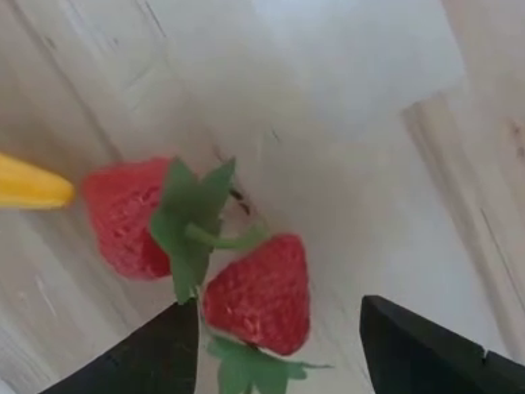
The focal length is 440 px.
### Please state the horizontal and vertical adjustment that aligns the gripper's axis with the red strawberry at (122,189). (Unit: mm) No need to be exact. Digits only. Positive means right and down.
-39, -29

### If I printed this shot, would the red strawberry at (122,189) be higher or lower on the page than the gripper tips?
Higher.

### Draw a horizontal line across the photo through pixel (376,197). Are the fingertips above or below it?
Below.

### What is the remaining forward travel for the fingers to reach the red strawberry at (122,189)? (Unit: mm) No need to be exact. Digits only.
8

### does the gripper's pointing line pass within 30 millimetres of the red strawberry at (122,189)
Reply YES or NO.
NO.

